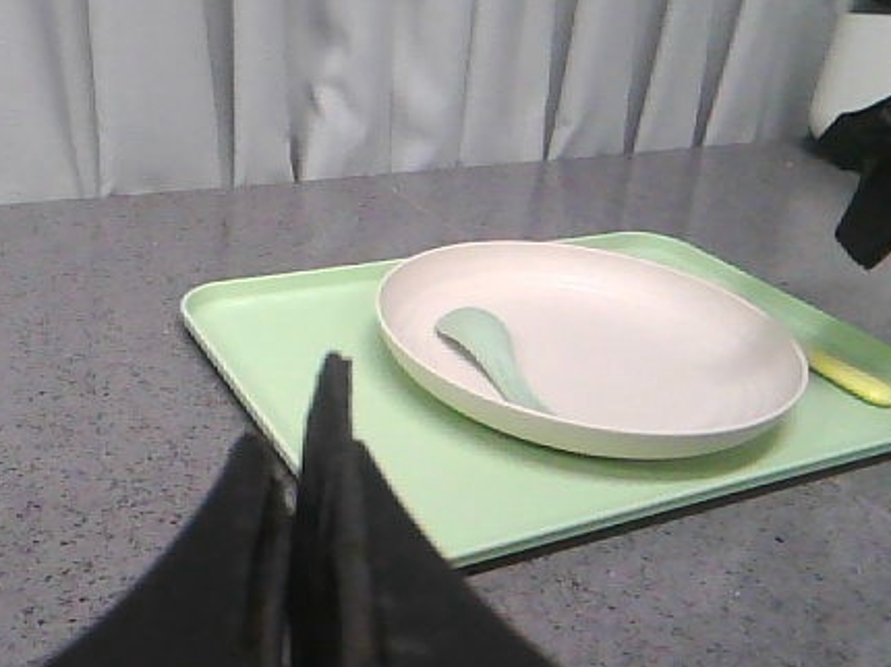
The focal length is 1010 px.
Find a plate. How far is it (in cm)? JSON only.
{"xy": [651, 365], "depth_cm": 56.7}
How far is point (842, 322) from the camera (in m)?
0.628
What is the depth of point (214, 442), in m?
0.478
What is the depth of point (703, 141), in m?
1.041
